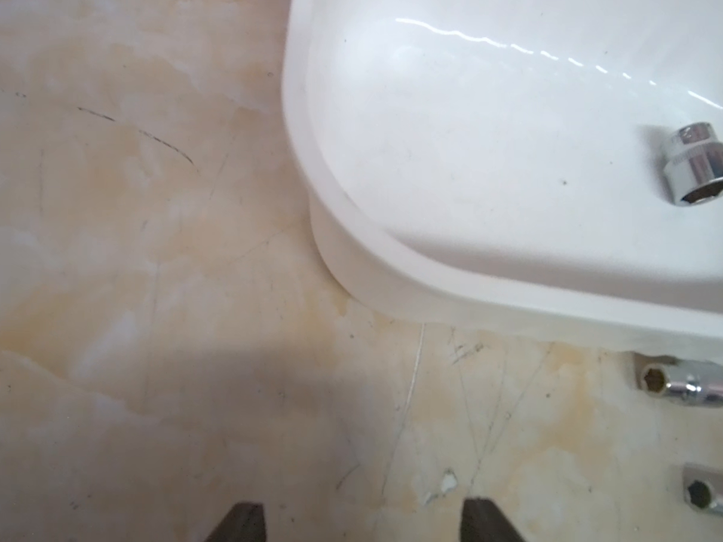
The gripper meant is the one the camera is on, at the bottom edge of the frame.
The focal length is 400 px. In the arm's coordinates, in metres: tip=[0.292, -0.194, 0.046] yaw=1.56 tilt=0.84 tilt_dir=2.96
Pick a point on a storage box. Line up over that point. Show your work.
Storage box: pixel (526, 305)
Spot straight below the gripper: (337, 503)
Offset right in the image ≈ 0.032 m
Offset up in the image ≈ 0.042 m
Image right, in the arm's axes = (cos(yaw), sin(yaw)) = (cos(1.56), sin(1.56)) = (0.011, 1.000)
Image up, in the arm's axes = (-sin(yaw), cos(yaw)) = (-1.000, 0.011)
Move = offset right · image right + offset up · image up = 0.032 · (0.011, 1.000) + 0.042 · (-1.000, 0.011) = (-0.042, 0.032) m
Target = tip + move = (0.292, -0.194) + (-0.042, 0.032) = (0.250, -0.162) m
Length of the move = √((-0.042)² + 0.032²) = 0.053 m
Lined up already (within 0.02 m)? 0.053 ≥ 0.02, so no
